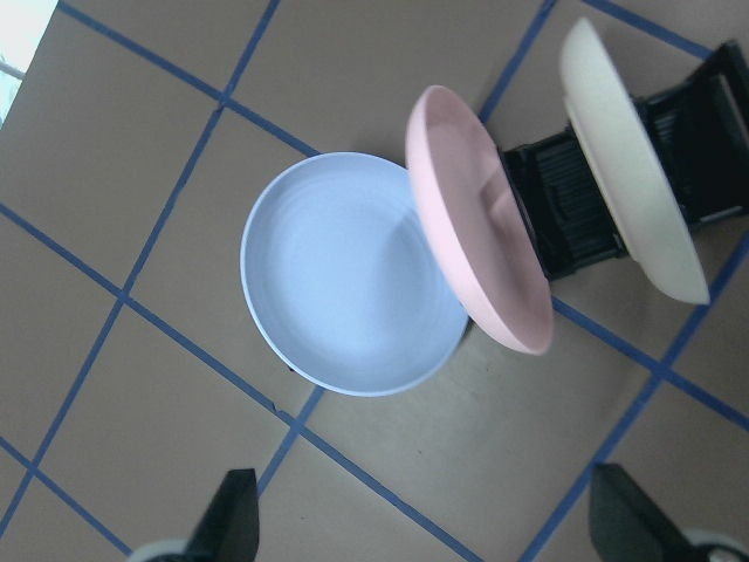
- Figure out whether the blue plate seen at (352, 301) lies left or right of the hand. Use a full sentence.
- Compared with the jaws, the blue plate seen at (352, 301) is off to the left.
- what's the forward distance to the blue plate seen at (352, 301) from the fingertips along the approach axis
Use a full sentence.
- Looking down the gripper's axis, the fingertips are behind the blue plate seen at (352, 301) by 31.5 cm.
